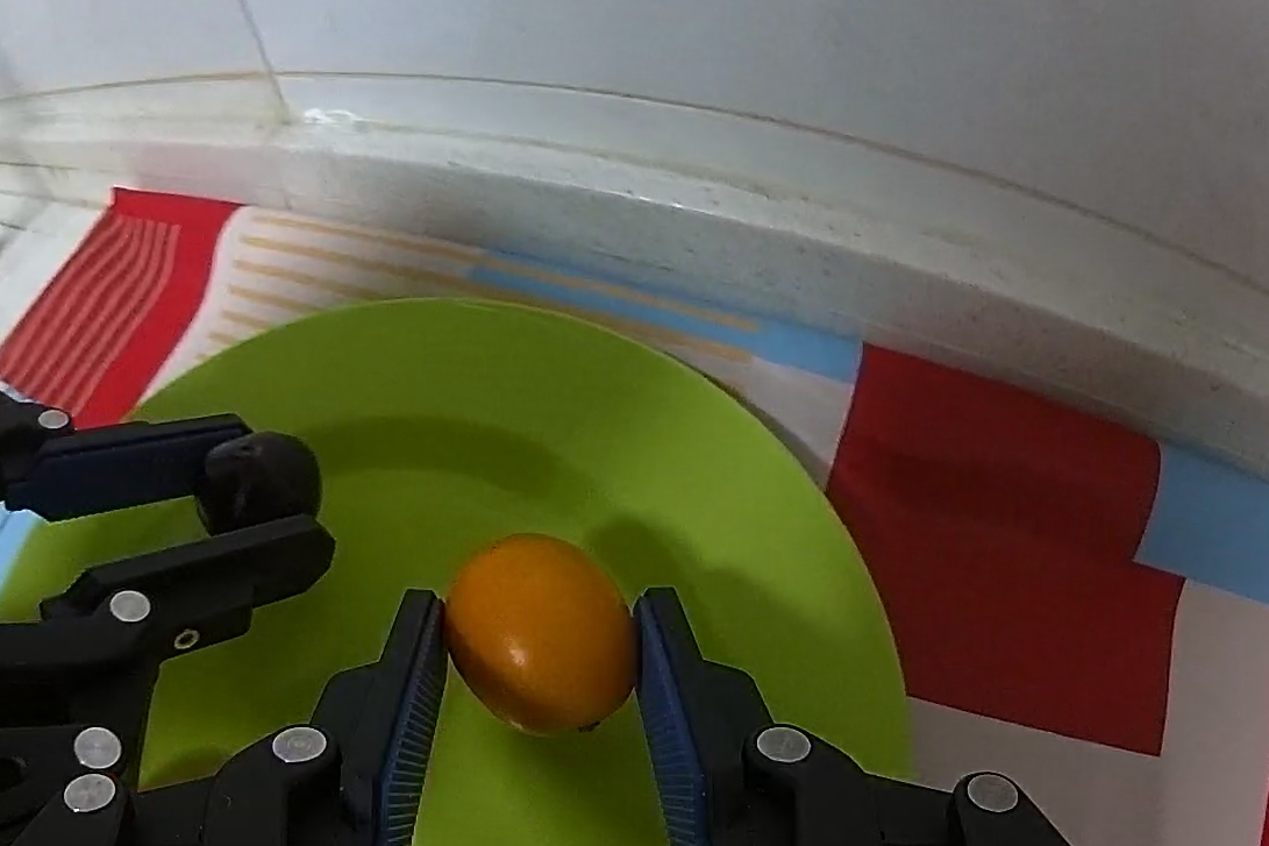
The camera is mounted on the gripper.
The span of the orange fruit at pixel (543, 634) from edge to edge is 3 centimeters.
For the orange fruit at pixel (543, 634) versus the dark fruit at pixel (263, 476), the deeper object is the dark fruit.
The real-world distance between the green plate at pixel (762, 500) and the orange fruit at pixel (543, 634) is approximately 6 centimeters.
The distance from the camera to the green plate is 14 centimeters.
